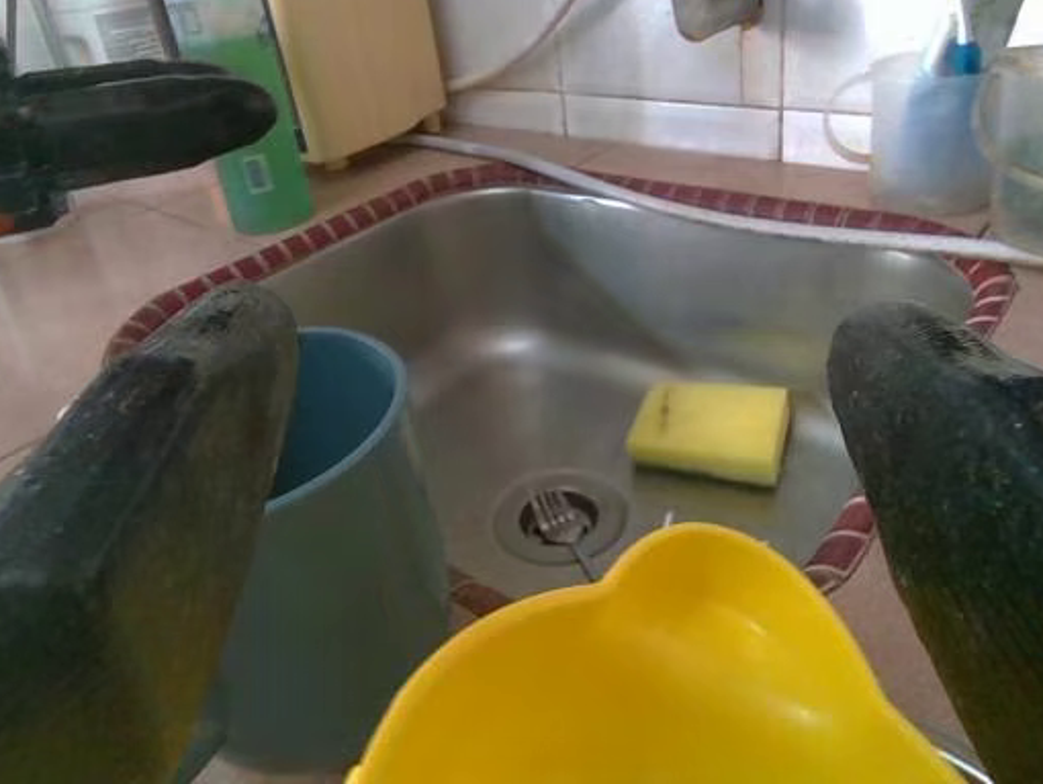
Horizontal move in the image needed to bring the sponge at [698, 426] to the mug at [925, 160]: right.
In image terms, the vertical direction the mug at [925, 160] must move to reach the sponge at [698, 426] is down.
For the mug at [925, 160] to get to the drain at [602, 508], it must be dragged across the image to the left.
